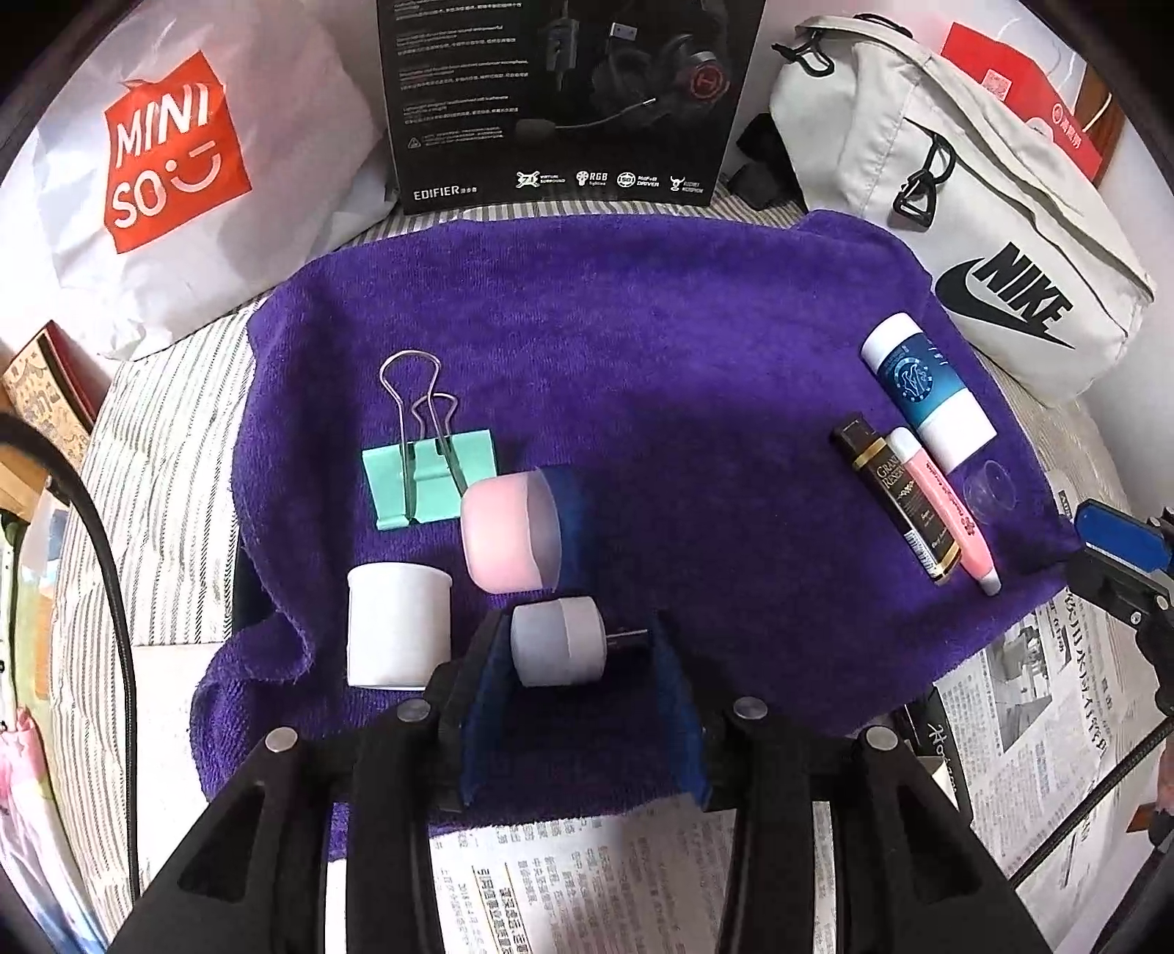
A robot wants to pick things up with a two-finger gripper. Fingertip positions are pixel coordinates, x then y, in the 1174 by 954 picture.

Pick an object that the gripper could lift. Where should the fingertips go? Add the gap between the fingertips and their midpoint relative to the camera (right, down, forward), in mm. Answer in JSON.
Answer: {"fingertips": [[432, 561], [627, 542]], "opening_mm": 58, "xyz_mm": [-15, 12, 131]}

